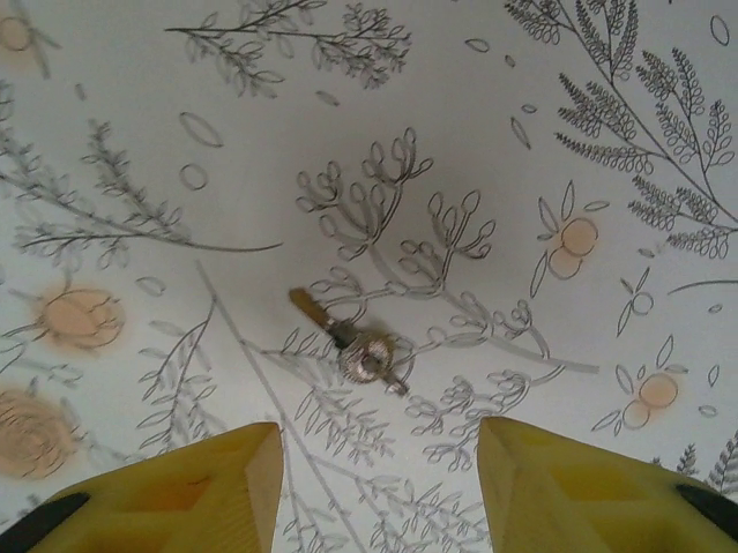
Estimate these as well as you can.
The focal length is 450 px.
Relative to the camera, is point (x=423, y=303) farther off than point (x=76, y=494)? Return JSON.
Answer:
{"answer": true}
What's the z-distance of the key located at (x=351, y=343) from the camera? Use meters. Return JSON.
Answer:
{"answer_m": 0.124}
Camera distance of point (x=714, y=342)? Use meters. Return JSON.
Answer:
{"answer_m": 0.135}
